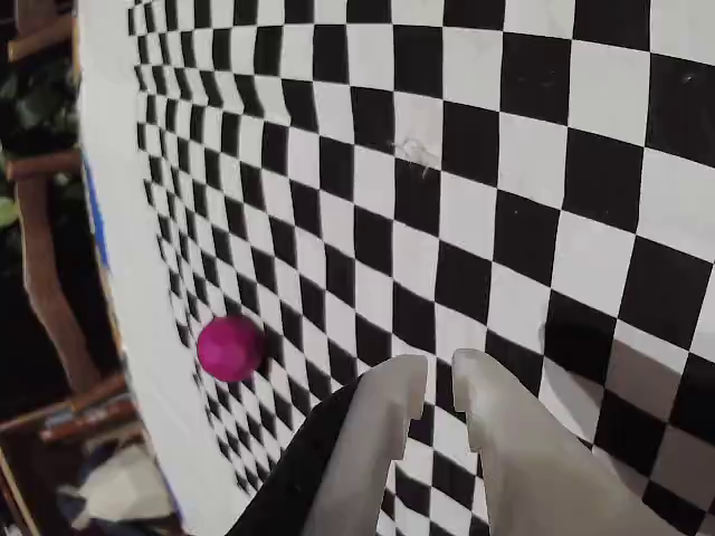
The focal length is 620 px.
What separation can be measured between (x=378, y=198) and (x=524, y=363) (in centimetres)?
6.8

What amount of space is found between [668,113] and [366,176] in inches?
4.11

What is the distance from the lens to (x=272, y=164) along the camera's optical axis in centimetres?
23.5

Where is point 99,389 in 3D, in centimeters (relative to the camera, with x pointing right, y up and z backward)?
(-41.7, -17.4, -73.6)

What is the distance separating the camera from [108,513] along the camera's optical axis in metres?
1.120

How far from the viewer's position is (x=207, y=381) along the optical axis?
15.42 inches

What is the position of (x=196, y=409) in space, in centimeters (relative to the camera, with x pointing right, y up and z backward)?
(-15.9, -11.3, -44.1)

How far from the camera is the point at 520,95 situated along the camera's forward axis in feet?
0.450

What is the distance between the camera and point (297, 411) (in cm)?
28.8

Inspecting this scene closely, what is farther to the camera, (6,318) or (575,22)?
(6,318)

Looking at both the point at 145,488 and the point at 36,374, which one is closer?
the point at 36,374

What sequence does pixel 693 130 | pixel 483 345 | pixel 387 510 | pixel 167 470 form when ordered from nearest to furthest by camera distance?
pixel 693 130
pixel 483 345
pixel 387 510
pixel 167 470

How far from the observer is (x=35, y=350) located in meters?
1.013

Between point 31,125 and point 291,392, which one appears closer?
point 291,392

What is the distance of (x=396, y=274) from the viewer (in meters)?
0.193

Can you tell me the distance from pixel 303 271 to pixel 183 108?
5.00 inches

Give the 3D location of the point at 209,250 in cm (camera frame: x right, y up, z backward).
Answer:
(-10.1, 0.7, -31.1)

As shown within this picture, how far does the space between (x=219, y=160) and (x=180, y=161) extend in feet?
0.183

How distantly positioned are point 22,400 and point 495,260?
1.240 metres

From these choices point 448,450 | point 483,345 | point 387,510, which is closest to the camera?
point 483,345

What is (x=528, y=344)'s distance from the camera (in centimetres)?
15.8

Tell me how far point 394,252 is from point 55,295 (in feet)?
2.361

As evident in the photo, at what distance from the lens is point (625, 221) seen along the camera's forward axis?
12.5 cm
